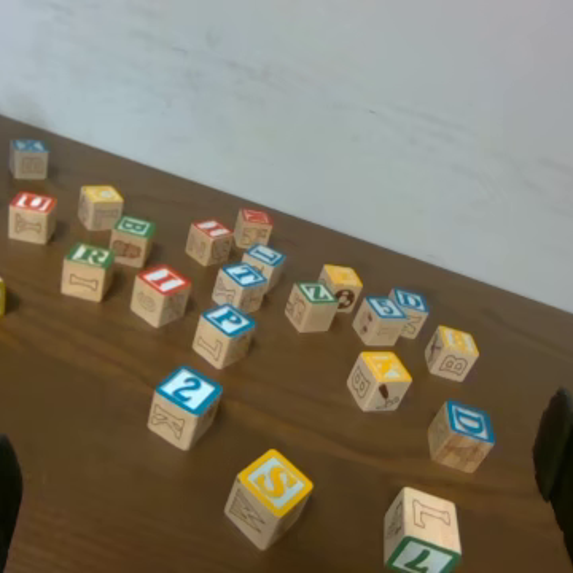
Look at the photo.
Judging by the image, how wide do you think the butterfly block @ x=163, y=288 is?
3.8 cm
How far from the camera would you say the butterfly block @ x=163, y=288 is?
36.6 cm
